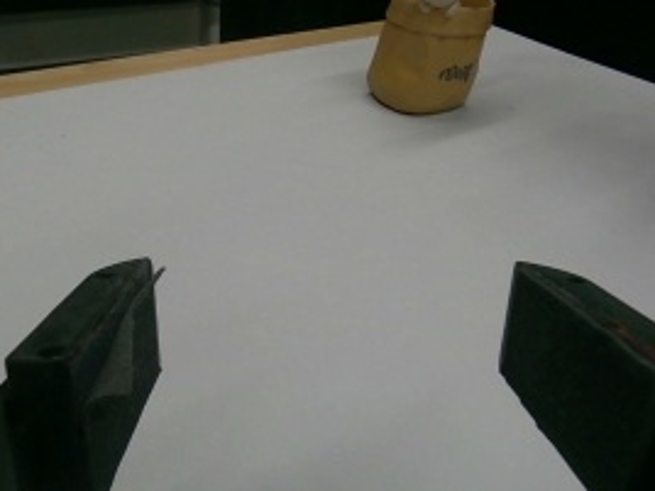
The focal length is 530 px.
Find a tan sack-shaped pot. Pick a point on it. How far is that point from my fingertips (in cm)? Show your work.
Where the fingertips would meet: at (324, 307), depth ≈ 11.4 cm
Tan sack-shaped pot: at (424, 67), depth ≈ 38.8 cm
Forward = object depth - fingertip depth = 38.8 - 11.4 = 27.4 cm
Right of the fingertips ≈ 9.6 cm
Down from the fingertips ≈ -15.8 cm
Total distance = √(forward² + right² + down²) = √(27.4² + 9.6² + (-15.8)²) = 33.1 cm
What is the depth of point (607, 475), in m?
0.074
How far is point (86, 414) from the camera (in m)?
0.069
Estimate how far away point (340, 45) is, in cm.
53.9
